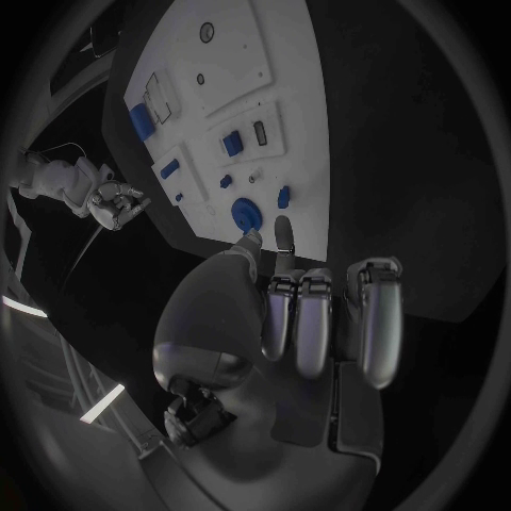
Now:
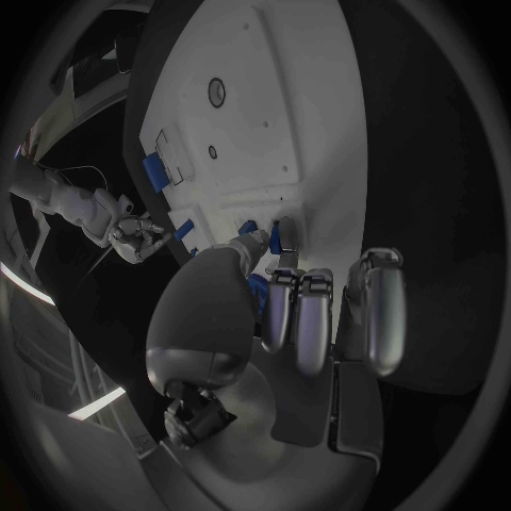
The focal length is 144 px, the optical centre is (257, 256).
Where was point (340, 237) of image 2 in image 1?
[311, 126]
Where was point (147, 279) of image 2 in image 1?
[131, 257]
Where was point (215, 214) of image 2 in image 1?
[200, 144]
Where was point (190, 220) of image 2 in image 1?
[174, 160]
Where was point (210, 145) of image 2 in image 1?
[198, 73]
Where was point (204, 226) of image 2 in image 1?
[189, 162]
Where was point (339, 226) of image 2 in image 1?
[308, 115]
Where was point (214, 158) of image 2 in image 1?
[202, 83]
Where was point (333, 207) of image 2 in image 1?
[302, 99]
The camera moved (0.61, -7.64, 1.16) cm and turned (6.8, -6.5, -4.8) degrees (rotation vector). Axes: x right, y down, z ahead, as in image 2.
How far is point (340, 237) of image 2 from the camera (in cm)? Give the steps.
In image 1: (311, 126)
Lens distortion: too large to triangulate
Estimated depth ≈ 11.4 cm
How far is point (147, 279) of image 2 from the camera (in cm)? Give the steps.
In image 1: (131, 257)
Lens distortion: too large to triangulate
Estimated depth ≈ 67.5 cm
